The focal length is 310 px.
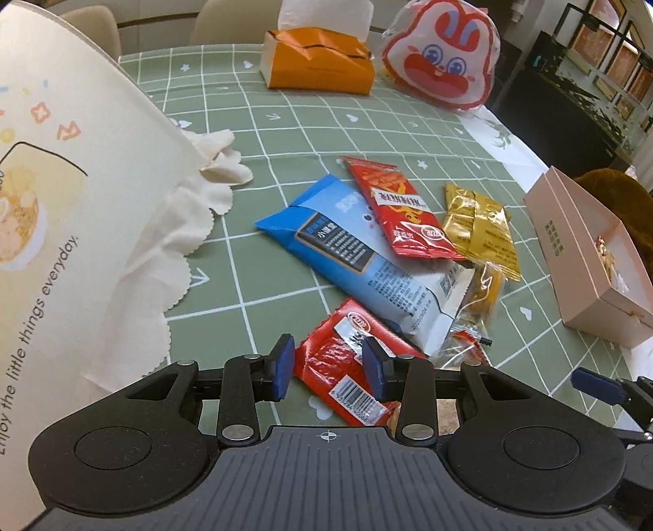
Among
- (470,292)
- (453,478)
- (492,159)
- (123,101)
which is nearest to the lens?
(453,478)

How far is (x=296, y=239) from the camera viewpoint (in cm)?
19.9

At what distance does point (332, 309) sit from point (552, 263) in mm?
260

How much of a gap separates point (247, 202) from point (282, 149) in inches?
3.25

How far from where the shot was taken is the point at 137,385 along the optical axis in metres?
0.073

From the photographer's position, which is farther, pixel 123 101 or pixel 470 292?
pixel 470 292

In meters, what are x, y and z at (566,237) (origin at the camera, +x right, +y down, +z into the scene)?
(0.258, -0.035, 0.253)

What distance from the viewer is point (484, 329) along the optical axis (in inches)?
8.09

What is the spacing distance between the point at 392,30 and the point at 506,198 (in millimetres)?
340

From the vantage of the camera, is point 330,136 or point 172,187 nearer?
point 172,187

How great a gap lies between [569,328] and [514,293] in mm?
83

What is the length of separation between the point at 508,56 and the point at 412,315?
7.987 ft

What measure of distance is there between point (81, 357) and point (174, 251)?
90 millimetres

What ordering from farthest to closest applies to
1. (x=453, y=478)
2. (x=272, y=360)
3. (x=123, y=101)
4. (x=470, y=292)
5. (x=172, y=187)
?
1. (x=470, y=292)
2. (x=172, y=187)
3. (x=123, y=101)
4. (x=272, y=360)
5. (x=453, y=478)

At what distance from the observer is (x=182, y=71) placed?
1.132 ft

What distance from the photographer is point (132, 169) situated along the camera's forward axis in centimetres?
15.3

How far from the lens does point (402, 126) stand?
36.6cm

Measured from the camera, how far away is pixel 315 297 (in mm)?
190

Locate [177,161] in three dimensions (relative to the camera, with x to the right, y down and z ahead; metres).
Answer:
(-0.109, -0.079, 0.193)

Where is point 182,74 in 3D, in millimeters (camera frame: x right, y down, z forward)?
(-211, -285, 342)

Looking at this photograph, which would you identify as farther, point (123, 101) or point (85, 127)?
point (123, 101)

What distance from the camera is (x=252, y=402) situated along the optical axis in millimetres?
73

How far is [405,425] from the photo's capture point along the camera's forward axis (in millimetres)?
64
